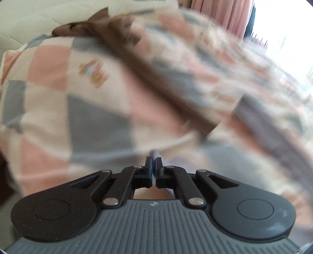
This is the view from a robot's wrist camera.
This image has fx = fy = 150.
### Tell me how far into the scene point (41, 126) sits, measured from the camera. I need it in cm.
21.5 centimetres

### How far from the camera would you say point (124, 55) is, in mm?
305 millimetres

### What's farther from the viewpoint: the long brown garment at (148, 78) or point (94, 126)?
The long brown garment at (148, 78)

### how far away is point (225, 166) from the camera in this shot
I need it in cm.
23.9 centimetres

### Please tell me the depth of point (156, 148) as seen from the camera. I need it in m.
0.242 metres

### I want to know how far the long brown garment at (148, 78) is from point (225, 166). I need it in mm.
238 millimetres

